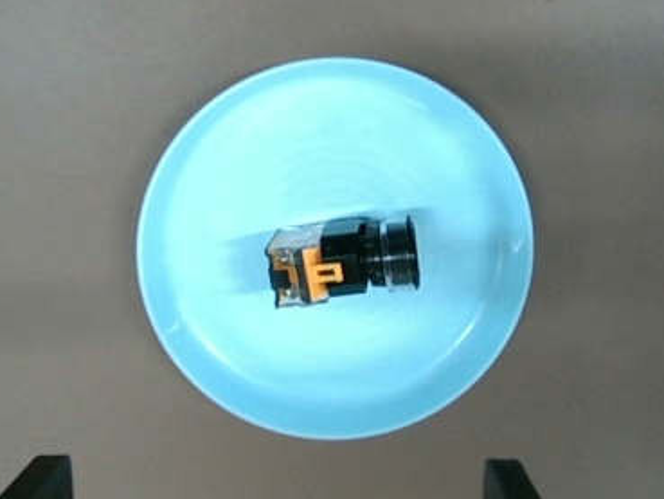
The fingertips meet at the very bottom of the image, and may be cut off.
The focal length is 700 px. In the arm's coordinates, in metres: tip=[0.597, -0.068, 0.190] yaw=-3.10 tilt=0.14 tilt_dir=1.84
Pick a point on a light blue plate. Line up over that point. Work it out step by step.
Light blue plate: pixel (335, 136)
Where the gripper would land: (288, 298)
Gap right in the picture ≈ 0.023 m
Gap up in the picture ≈ 0.069 m
Picture right, in the arm's axes = (cos(yaw), sin(yaw)) = (cos(-3.10), sin(-3.10)) = (-0.999, -0.042)
Picture up, in the arm's axes = (-sin(yaw), cos(yaw)) = (0.042, -0.999)
Move = gap right × picture right + gap up × picture up = 0.023 × (-0.999, -0.042) + 0.069 × (0.042, -0.999) = (-0.020, -0.070) m
New position = tip + move = (0.597, -0.068) + (-0.020, -0.070) = (0.577, -0.138) m
Length of the move = √((-0.020)² + (-0.070)²) = 0.073 m
Lined up before moving (within 0.02 m)? 0.073 ≥ 0.02, so no
